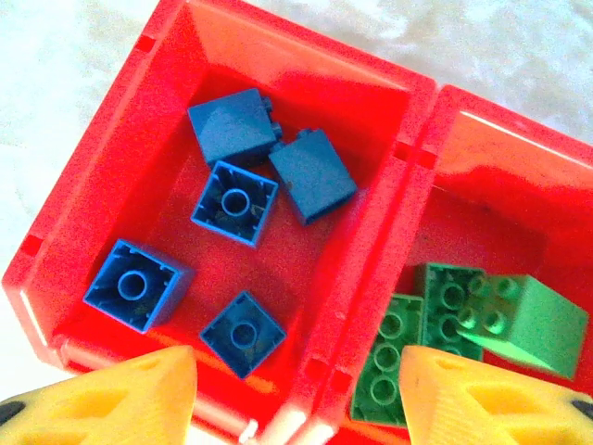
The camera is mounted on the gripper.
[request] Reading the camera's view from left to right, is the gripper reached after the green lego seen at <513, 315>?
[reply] No.
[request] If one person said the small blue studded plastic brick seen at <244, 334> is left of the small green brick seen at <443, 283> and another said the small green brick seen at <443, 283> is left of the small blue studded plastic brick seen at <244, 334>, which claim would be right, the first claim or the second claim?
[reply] The first claim.
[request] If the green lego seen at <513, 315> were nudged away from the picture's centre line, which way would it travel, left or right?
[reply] Right.
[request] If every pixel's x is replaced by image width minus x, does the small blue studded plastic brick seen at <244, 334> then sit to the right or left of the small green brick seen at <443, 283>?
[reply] Right.
